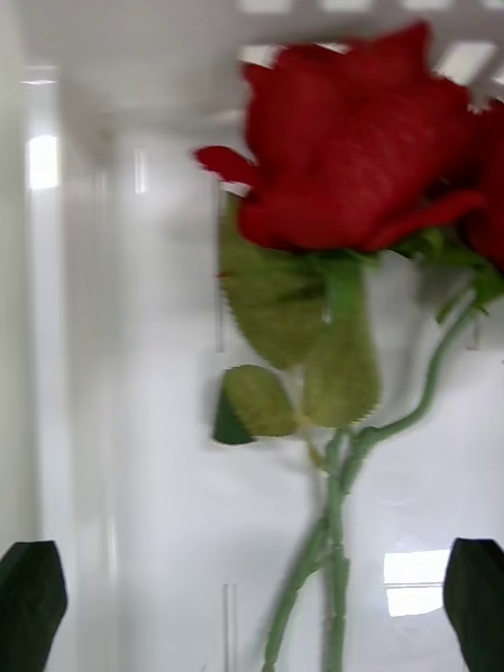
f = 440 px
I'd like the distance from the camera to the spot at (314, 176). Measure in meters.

It's 0.131 m away.

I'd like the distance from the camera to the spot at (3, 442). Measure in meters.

It's 0.202 m away.

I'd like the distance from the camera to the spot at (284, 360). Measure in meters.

It's 0.177 m away.

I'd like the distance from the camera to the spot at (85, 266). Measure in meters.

It's 0.175 m away.

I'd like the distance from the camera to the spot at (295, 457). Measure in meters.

It's 0.192 m away.

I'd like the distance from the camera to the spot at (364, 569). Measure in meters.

It's 0.193 m away.

